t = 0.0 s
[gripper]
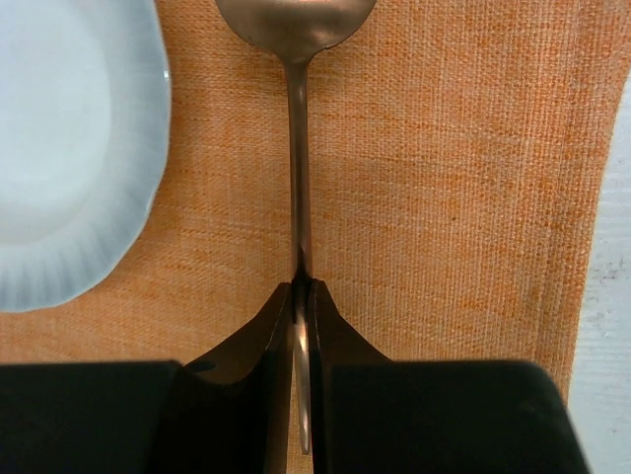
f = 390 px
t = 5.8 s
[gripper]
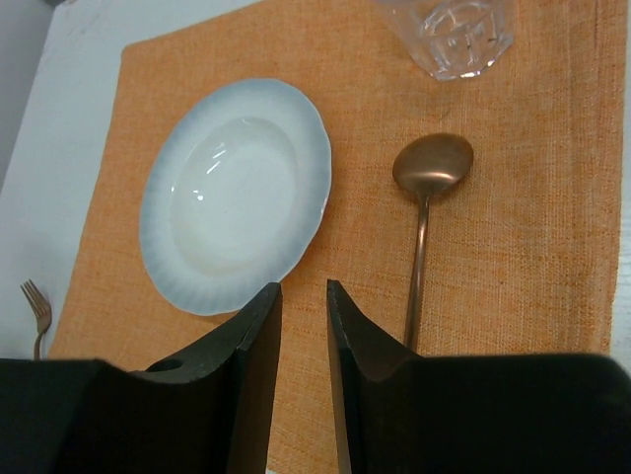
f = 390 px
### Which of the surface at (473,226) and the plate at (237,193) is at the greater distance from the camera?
the plate at (237,193)

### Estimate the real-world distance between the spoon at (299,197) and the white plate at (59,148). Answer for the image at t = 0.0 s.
11.3 centimetres

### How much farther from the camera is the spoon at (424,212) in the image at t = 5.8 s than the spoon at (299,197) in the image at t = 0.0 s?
7.9 centimetres

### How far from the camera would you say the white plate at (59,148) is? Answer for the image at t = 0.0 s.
17.5 centimetres

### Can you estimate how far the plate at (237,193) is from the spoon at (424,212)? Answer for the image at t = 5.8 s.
15.3 centimetres

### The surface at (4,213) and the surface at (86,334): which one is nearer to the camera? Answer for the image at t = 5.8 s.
the surface at (86,334)

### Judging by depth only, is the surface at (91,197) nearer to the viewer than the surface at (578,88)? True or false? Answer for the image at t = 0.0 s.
false

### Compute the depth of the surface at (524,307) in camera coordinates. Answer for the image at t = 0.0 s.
15.0 centimetres

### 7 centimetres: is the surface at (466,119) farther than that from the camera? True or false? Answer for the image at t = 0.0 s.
true

